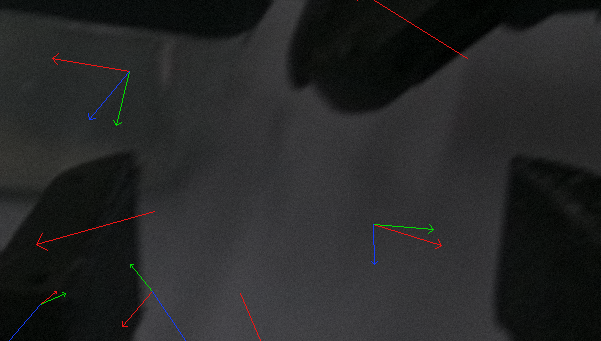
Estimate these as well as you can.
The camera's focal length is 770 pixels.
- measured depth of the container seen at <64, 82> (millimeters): 163
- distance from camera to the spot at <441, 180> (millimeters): 244
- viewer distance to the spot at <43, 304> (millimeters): 70
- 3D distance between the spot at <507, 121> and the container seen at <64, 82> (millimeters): 163
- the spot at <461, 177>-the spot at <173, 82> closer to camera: spot at <173, 82>
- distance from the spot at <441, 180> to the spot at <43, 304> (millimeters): 187
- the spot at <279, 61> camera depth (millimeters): 243
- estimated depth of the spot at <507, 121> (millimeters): 271
